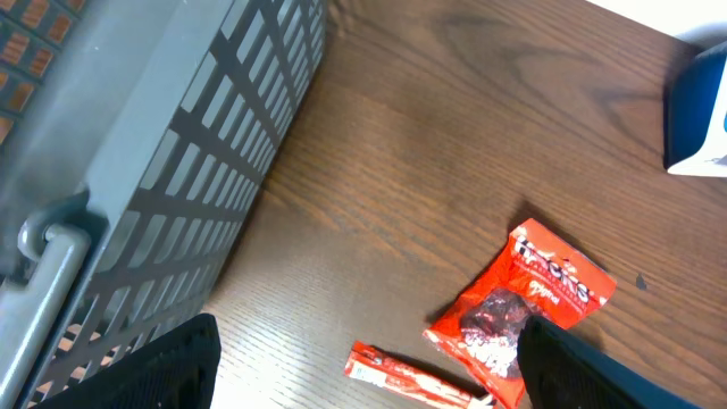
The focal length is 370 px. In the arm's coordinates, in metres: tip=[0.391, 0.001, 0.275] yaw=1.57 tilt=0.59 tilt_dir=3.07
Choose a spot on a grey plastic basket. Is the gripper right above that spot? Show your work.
Grey plastic basket: at (160, 141)
Spot straight below the gripper: (351, 275)
Error right in the picture ~ -0.066 m
Error up in the picture ~ 0.057 m
Picture right, in the arm's axes = (cos(yaw), sin(yaw)) = (cos(1.57), sin(1.57)) = (0.001, 1.000)
Picture up, in the arm's axes = (-sin(yaw), cos(yaw)) = (-1.000, 0.001)
Move = error right * picture right + error up * picture up = -0.066 * (0.001, 1.000) + 0.057 * (-1.000, 0.001) = (-0.057, -0.066) m
New position = tip + move = (0.391, 0.001) + (-0.057, -0.066) = (0.334, -0.065) m
Distance to move = sqrt((-0.057)**2 + (-0.066)**2) = 0.087 m
Lined up (within 0.02 m)? 0.087 >= 0.02, so no
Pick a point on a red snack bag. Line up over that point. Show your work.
Red snack bag: at (541, 280)
Spot straight below the gripper: (351, 275)
Error right in the picture ~ 0.179 m
Error up in the picture ~ -0.002 m
Picture right, in the arm's axes = (cos(yaw), sin(yaw)) = (cos(1.57), sin(1.57)) = (0.001, 1.000)
Picture up, in the arm's axes = (-sin(yaw), cos(yaw)) = (-1.000, 0.001)
Move = error right * picture right + error up * picture up = 0.179 * (0.001, 1.000) + (-0.002) * (-1.000, 0.001) = (0.002, 0.179) m
New position = tip + move = (0.391, 0.001) + (0.002, 0.179) = (0.393, 0.180) m
Distance to move = sqrt(0.002**2 + 0.179**2) = 0.179 m
Lined up already (within 0.02 m)? 0.179 >= 0.02, so no
